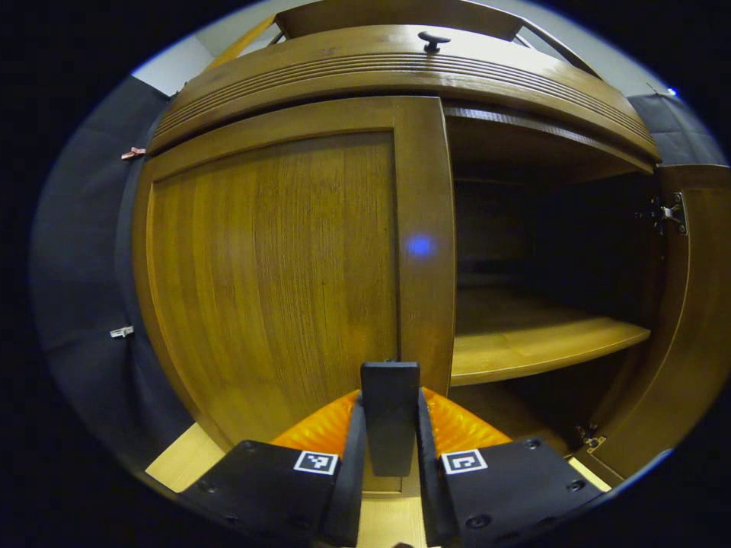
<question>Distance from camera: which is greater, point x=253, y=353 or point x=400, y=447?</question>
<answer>point x=253, y=353</answer>
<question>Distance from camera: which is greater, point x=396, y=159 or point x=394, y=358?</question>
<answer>point x=394, y=358</answer>
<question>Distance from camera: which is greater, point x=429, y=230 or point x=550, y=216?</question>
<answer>point x=550, y=216</answer>
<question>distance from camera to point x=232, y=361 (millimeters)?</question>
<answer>170</answer>
